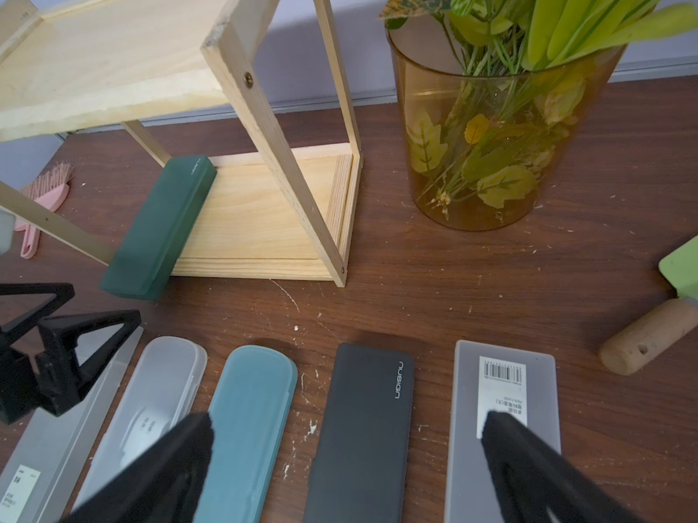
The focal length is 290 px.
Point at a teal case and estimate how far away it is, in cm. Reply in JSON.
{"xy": [137, 275], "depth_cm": 35.7}
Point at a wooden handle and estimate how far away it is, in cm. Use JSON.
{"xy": [668, 323], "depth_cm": 21.5}
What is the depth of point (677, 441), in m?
0.203
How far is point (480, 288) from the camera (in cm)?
28.6
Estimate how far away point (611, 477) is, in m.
0.203
